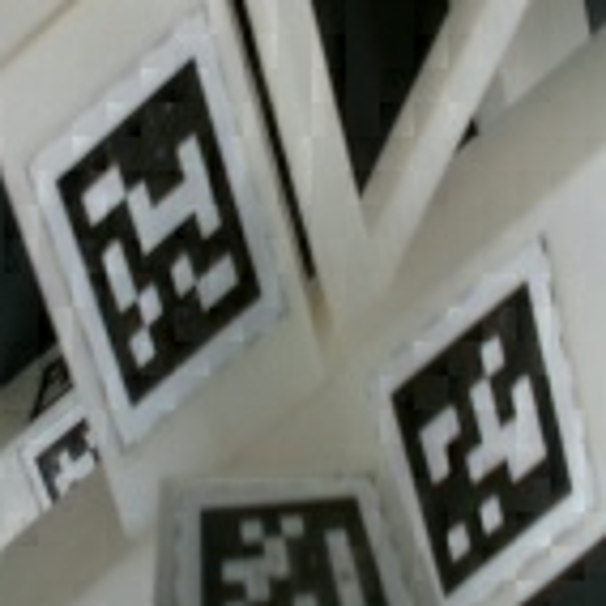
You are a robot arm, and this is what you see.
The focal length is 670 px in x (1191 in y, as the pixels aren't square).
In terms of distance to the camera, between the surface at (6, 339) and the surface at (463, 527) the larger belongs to the surface at (6, 339).
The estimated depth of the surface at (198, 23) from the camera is 8.4cm.
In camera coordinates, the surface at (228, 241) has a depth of 8.8cm.
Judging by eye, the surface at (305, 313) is 9.1cm from the camera.
